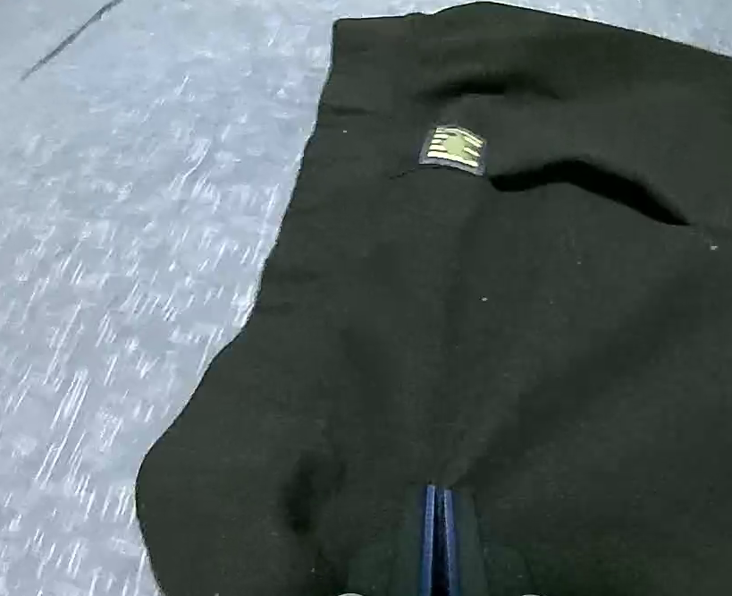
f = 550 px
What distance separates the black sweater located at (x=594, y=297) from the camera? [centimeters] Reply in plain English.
The depth of the black sweater located at (x=594, y=297) is 18.3cm.
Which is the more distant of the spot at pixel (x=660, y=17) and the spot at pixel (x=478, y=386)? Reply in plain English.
Comparing the spot at pixel (x=660, y=17) with the spot at pixel (x=478, y=386), the object at greater depth is the spot at pixel (x=660, y=17).
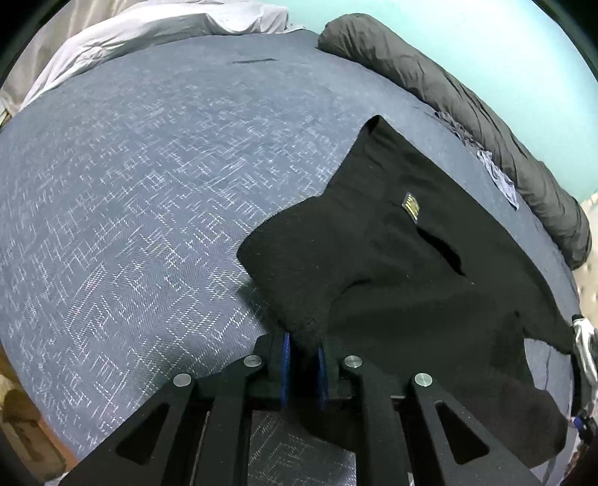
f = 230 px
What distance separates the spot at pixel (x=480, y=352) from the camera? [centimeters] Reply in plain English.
The depth of the spot at pixel (x=480, y=352) is 15.8cm.
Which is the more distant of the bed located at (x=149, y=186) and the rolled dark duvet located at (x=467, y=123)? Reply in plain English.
Comparing the bed located at (x=149, y=186) with the rolled dark duvet located at (x=467, y=123), the object at greater depth is the rolled dark duvet.
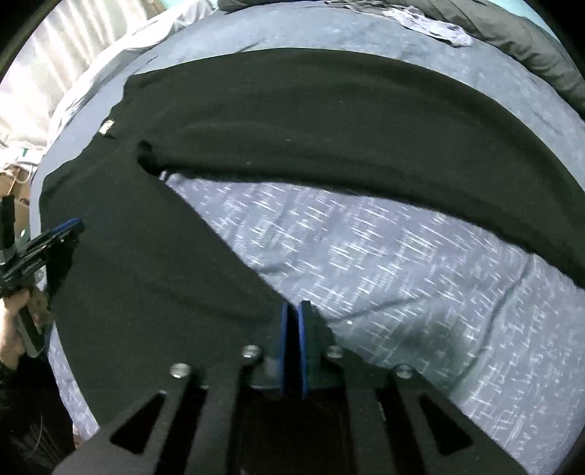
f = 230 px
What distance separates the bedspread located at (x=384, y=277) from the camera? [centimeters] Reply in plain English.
The depth of the bedspread located at (x=384, y=277) is 11.4cm.
